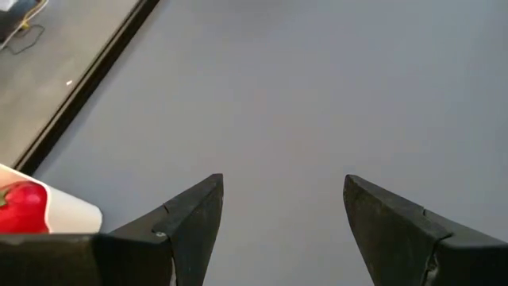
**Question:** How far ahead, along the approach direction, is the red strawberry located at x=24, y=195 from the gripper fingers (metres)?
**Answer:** 0.129

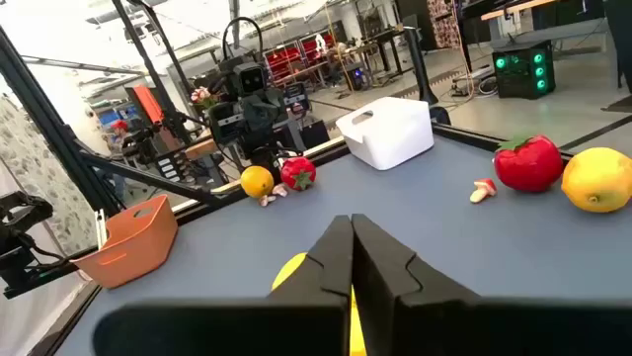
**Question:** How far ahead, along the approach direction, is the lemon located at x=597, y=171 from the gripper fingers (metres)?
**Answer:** 0.187

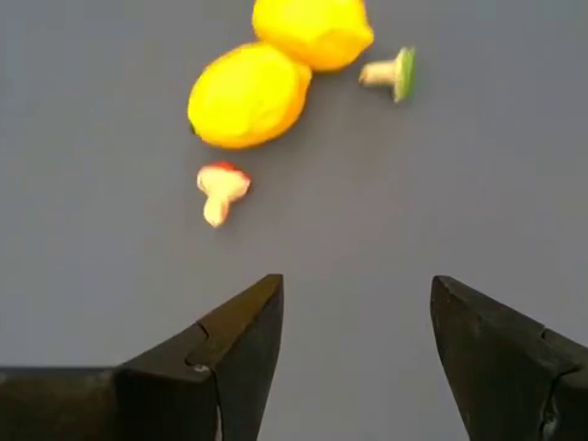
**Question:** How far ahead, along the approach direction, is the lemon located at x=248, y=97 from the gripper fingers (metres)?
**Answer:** 0.120

